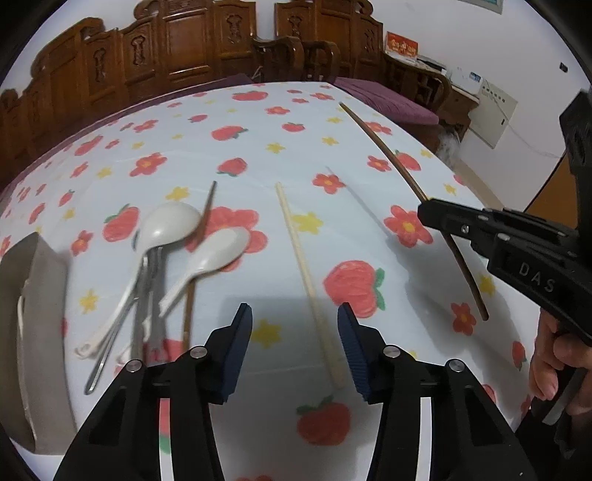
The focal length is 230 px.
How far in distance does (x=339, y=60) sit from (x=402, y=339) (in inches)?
30.55

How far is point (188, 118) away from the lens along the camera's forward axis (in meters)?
0.328

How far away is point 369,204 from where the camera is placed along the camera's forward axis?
0.228 m

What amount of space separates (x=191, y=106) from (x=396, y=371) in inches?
20.49

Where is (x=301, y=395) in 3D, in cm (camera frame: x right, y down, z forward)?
(0.4, 9.3, 12.6)

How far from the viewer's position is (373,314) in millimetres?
161

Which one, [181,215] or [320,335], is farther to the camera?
[181,215]

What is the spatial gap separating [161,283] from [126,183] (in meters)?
0.170

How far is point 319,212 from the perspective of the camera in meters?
0.215

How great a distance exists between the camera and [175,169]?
240 millimetres

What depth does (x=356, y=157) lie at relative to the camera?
0.921ft

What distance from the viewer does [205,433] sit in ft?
0.137

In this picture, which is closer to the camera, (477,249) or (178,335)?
(477,249)

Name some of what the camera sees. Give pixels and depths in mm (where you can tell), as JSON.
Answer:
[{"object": "grey metal rectangular container", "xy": [41, 296]}, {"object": "pale chopstick", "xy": [307, 274], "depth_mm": 177}]

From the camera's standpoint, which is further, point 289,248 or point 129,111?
point 129,111

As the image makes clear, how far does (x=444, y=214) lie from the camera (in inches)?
4.77

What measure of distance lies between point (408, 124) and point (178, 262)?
1.004m

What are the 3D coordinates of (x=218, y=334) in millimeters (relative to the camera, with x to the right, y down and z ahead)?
(-33, 35, 88)
